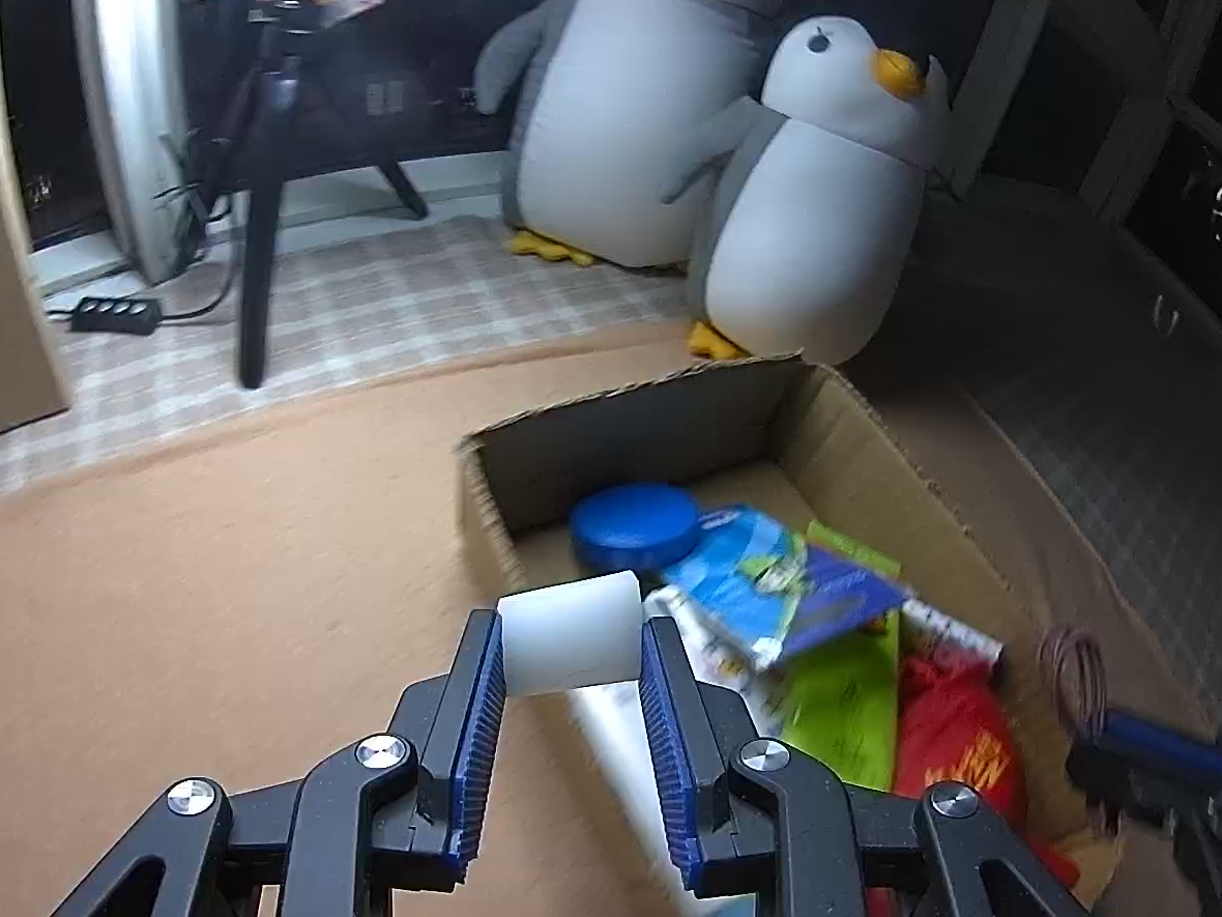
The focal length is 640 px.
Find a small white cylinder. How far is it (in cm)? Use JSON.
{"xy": [570, 633], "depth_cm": 11.1}
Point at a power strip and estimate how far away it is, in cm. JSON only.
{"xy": [119, 317], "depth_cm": 30.3}
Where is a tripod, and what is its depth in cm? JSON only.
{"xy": [269, 172], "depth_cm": 26.1}
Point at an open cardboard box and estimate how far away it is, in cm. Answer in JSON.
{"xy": [865, 421], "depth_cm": 25.3}
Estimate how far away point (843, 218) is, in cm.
27.3
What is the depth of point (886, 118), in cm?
23.9
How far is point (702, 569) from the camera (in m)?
0.221
